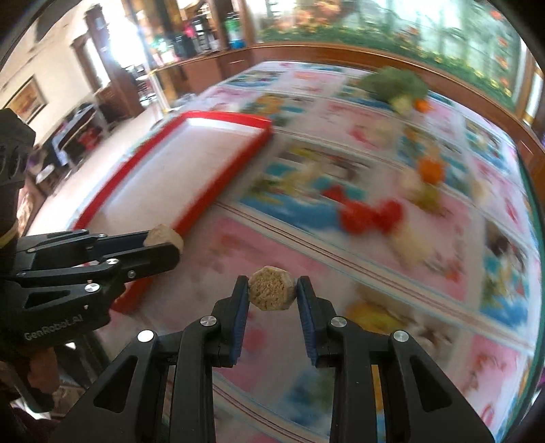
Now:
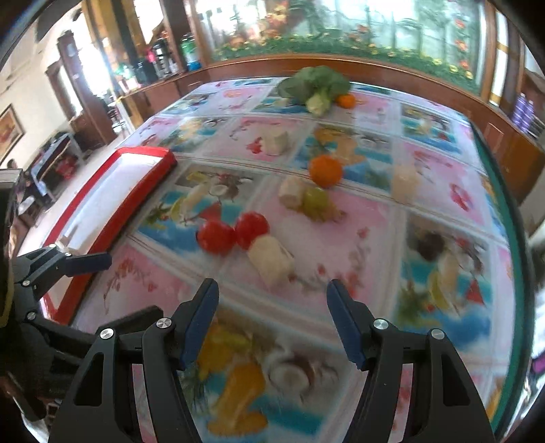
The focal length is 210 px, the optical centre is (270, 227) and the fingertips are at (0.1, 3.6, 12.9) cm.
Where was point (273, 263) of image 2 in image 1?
[419, 248]
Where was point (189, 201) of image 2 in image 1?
[304, 177]
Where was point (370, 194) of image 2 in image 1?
[457, 196]
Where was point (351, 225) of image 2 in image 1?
[451, 222]
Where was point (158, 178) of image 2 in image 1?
[258, 148]
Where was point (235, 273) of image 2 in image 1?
[375, 256]
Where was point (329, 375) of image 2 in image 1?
[448, 345]
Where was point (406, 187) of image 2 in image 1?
[480, 196]
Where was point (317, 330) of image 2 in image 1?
[441, 307]
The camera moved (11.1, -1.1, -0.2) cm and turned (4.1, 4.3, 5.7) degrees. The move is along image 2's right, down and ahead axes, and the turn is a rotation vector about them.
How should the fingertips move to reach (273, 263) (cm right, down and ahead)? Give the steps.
Match in image 1: (419, 248)
Lens distortion: too large to triangulate
Estimated depth ≈ 15.0 cm
Right of the camera = (x − centre x) × depth ÷ focal length = (273 − 270) × 15.0 ÷ 210 = 0.2 cm
Down from the camera = (y − centre y) × depth ÷ focal length = (263 − 227) × 15.0 ÷ 210 = 2.6 cm
From the fingertips = (right, down, depth) − fingertips = (0.2, 2.6, 15.0) − (0.1, 3.6, 12.9) = (0.1, -1.0, 2.1) cm
Between the fingers? no
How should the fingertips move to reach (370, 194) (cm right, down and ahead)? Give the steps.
Match in image 1: (457, 196)
Lens distortion: too large to triangulate
Estimated depth ≈ 20.4 cm
Right of the camera ≈ 10.6 cm
Down from the camera ≈ -3.6 cm
From the fingertips = (right, down, depth) − fingertips = (10.6, -3.6, 20.4) − (0.1, 3.6, 12.9) = (10.5, -7.2, 7.5) cm
Between the fingers? no
